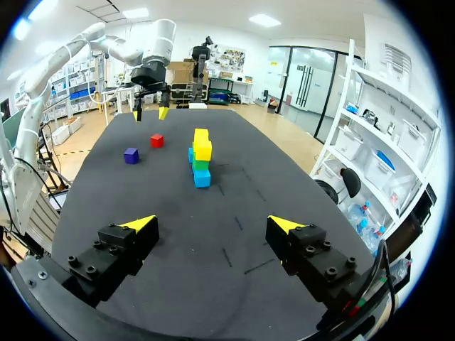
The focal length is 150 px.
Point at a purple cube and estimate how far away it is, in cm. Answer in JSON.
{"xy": [131, 154], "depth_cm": 33.7}
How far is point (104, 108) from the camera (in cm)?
319.8
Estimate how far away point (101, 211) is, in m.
0.223
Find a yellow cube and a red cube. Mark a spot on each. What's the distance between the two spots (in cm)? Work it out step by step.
Yellow cube: pixel (202, 147), depth ~ 28.9 cm
Red cube: pixel (157, 140), depth ~ 41.4 cm
Gap across the image ~ 15.4 cm
Depth gap = 41.4 - 28.9 = 12.5 cm
Straight-line distance = sqrt(gap across the image**2 + depth gap**2) = sqrt(15.4**2 + 12.5**2) = 19.8 cm
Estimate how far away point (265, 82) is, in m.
4.359
